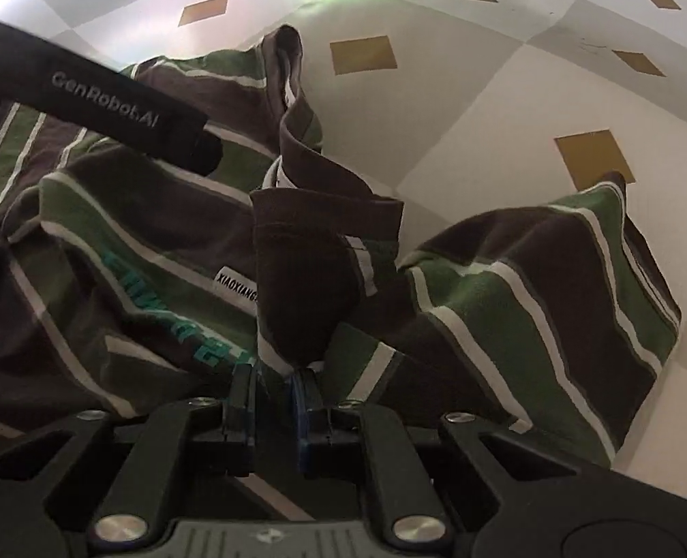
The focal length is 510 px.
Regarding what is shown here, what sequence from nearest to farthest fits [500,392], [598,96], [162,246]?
[500,392] → [162,246] → [598,96]

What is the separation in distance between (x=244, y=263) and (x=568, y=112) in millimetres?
223

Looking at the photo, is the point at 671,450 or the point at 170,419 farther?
the point at 671,450

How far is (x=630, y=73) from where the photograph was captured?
33.6 centimetres

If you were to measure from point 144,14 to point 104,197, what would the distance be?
0.26 metres

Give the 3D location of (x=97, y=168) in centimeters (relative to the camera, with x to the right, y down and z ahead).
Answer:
(-12.9, -5.9, 24.2)

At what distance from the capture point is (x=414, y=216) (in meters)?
0.25

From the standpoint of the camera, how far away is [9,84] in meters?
0.11

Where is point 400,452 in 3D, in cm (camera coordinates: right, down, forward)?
(1.0, 2.8, 7.9)

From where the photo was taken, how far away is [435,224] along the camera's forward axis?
9.86 inches

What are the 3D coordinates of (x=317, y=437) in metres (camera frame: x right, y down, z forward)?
(-0.004, 0.031, 0.095)

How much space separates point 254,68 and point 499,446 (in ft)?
0.93

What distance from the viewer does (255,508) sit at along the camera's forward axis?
171 millimetres

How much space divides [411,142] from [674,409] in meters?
0.20

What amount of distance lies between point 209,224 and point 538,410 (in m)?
0.17

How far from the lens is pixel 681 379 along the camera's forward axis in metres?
0.20

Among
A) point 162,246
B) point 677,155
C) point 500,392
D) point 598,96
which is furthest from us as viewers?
point 598,96

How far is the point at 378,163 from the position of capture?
0.27m

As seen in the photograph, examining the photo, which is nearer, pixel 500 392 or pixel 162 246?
pixel 500 392

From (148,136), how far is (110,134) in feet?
0.04

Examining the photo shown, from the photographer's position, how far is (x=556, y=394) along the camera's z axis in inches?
6.76

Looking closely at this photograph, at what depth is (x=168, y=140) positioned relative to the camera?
0.14 metres

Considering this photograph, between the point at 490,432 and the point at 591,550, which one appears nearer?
the point at 591,550
